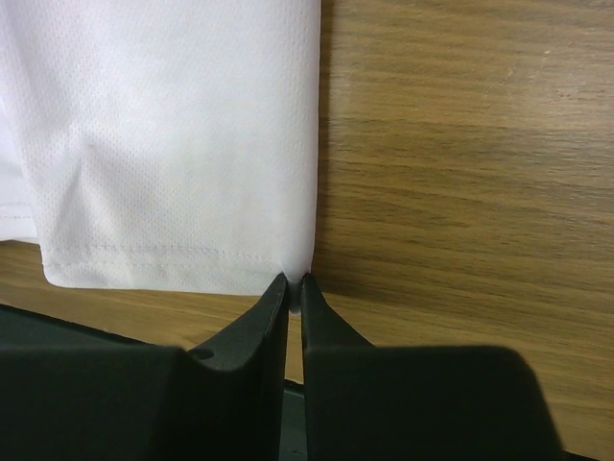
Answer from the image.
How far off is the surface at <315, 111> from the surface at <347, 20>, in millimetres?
24 mm
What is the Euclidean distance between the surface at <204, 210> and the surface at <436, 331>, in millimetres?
99 mm
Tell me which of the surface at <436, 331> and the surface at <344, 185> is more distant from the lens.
the surface at <436, 331>
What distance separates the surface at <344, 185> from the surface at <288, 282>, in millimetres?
43 mm
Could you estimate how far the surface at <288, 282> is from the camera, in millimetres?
140 mm
